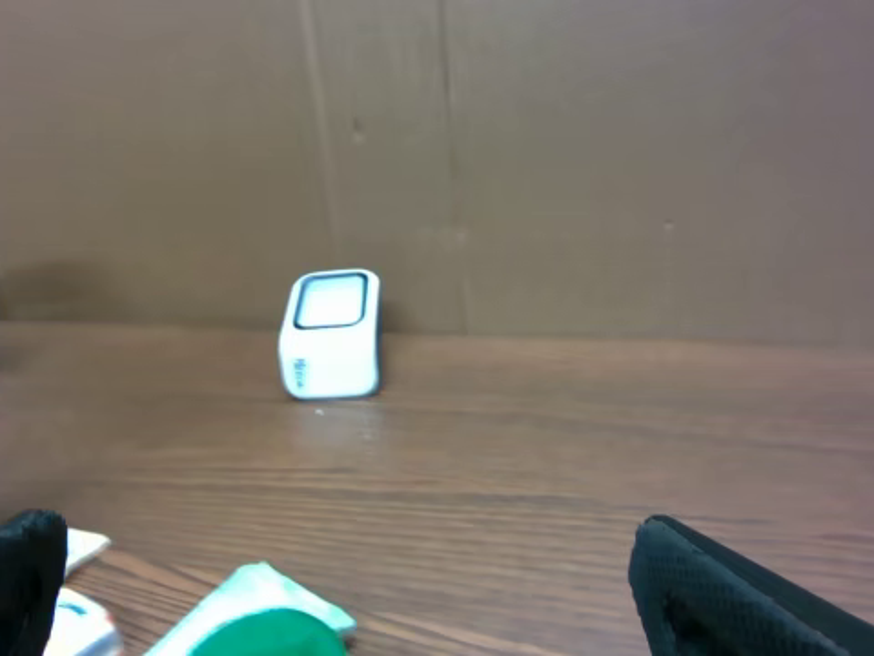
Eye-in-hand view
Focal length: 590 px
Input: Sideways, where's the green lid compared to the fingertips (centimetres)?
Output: That's 2.4cm left.
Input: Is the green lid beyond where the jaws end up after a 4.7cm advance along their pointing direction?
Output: yes
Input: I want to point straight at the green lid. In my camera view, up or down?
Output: Down, in its own frame.
